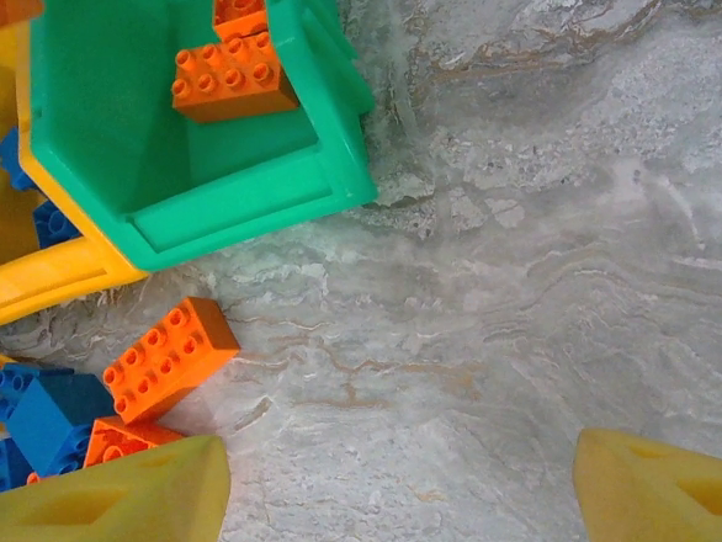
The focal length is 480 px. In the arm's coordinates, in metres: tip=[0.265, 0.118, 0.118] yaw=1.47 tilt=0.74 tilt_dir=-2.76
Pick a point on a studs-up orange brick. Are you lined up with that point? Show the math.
Studs-up orange brick: pixel (190, 344)
Spot straight below the gripper: (502, 411)
Error right in the picture ≈ -0.138 m
Error up in the picture ≈ 0.029 m
Picture right, in the arm's axes = (cos(yaw), sin(yaw)) = (cos(1.47), sin(1.47)) = (0.101, 0.995)
Picture up, in the arm's axes = (-sin(yaw), cos(yaw)) = (-0.995, 0.101)
Move = error right × picture right + error up × picture up = -0.138 × (0.101, 0.995) + 0.029 × (-0.995, 0.101) = (-0.043, -0.134) m
Target = tip + move = (0.265, 0.118) + (-0.043, -0.134) = (0.222, -0.016) m
Distance to move = √((-0.043)² + (-0.134)²) = 0.141 m
Lined up (within 0.02 m)? 0.141 ≥ 0.02, so no
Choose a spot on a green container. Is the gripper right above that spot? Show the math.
Green container: pixel (179, 177)
Spot straight below the gripper: (502, 411)
Error right in the picture ≈ -0.155 m
Error up in the picture ≈ 0.115 m
Picture right, in the arm's axes = (cos(yaw), sin(yaw)) = (cos(1.47), sin(1.47)) = (0.101, 0.995)
Picture up, in the arm's axes = (-sin(yaw), cos(yaw)) = (-0.995, 0.101)
Move = error right × picture right + error up × picture up = -0.155 × (0.101, 0.995) + 0.115 × (-0.995, 0.101) = (-0.130, -0.143) m
Target = tip + move = (0.265, 0.118) + (-0.130, -0.143) = (0.135, -0.025) m
Distance to move = √((-0.130)² + (-0.143)²) = 0.193 m
Lined up (within 0.02 m)? 0.193 ≥ 0.02, so no
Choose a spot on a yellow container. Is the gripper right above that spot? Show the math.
Yellow container: pixel (75, 267)
Spot straight below the gripper: (502, 411)
Error right in the picture ≈ -0.192 m
Error up in the picture ≈ 0.067 m
Picture right, in the arm's axes = (cos(yaw), sin(yaw)) = (cos(1.47), sin(1.47)) = (0.101, 0.995)
Picture up, in the arm's axes = (-sin(yaw), cos(yaw)) = (-0.995, 0.101)
Move = error right × picture right + error up × picture up = -0.192 × (0.101, 0.995) + 0.067 × (-0.995, 0.101) = (-0.086, -0.184) m
Target = tip + move = (0.265, 0.118) + (-0.086, -0.184) = (0.179, -0.066) m
Distance to move = √((-0.086)² + (-0.184)²) = 0.203 m
Lined up (within 0.02 m)? 0.203 ≥ 0.02, so no
